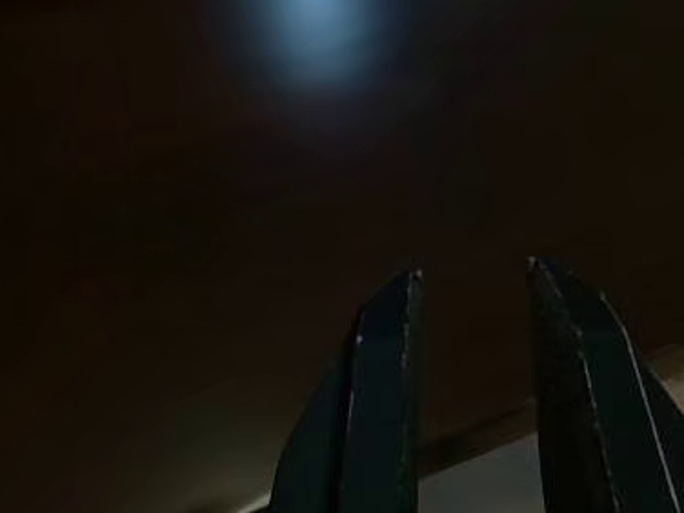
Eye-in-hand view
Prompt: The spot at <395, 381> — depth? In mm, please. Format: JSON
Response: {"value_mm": 81}

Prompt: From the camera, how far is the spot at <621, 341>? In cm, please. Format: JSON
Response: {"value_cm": 8.3}

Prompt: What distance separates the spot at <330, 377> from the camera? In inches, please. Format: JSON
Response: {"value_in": 3.4}

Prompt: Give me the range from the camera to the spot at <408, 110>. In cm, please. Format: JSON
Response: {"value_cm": 25.0}

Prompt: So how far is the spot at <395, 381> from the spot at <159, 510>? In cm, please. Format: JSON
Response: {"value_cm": 11.1}

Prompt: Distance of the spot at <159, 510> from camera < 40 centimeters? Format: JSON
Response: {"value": true}

